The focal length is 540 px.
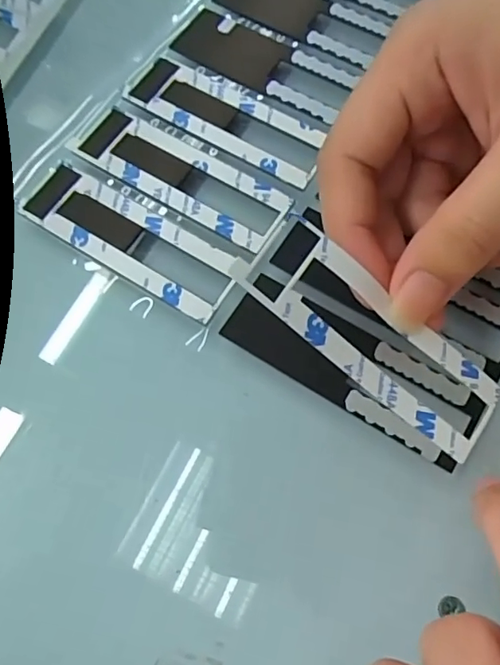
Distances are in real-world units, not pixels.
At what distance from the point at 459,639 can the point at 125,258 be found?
0.503 feet

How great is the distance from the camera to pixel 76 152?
0.216 metres

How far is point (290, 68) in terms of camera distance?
9.05 inches

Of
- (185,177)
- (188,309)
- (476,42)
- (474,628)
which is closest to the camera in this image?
(474,628)

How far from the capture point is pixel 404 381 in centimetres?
18.0

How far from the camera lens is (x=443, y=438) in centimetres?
16.2

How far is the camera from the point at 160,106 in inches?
8.78

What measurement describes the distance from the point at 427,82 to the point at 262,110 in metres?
0.087

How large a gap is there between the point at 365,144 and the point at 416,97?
0.018 meters

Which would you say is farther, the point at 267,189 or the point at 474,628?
the point at 267,189

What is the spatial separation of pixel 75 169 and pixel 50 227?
1.02 inches

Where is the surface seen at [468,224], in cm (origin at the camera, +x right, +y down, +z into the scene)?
(5.8, -2.9, 14.4)

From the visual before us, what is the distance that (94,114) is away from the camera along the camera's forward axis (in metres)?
0.222

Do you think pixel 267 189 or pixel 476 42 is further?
pixel 267 189

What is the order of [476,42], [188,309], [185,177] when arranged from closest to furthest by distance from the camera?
[476,42] < [188,309] < [185,177]

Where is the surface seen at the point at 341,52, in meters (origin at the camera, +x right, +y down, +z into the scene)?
(0.039, -0.119, 0.231)

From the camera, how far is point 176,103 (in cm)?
22.3

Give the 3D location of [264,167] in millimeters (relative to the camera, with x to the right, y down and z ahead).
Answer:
(6, -64, 211)

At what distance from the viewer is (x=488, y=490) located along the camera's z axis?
0.150 metres

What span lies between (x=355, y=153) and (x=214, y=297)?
0.225 feet

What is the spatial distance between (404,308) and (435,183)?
0.160 feet

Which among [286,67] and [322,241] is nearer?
[322,241]

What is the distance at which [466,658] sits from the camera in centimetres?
11.2
